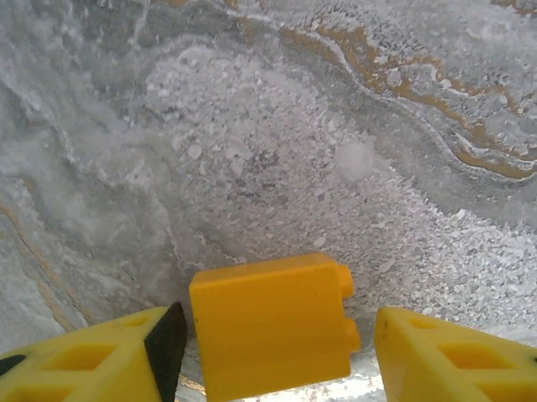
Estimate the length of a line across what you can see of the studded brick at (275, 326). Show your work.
Physical size: about 3.8 cm
Edge pixels: (198, 339), (345, 315)
Apparent size = sqrt((345 - 198)^2 + (339 - 315)^2) = 149 px
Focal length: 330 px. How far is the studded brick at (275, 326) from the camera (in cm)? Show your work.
Depth = focal length * physical size / apparent size = 330 * 3.8 / 149 = 8.4 cm
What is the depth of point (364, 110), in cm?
10.1
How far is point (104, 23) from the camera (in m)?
0.092
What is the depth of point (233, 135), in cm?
9.6
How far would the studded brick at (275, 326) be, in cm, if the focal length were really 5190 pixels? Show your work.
Depth = focal length * physical size / apparent size = 5190 * 3.8 / 149 = 132.4 cm
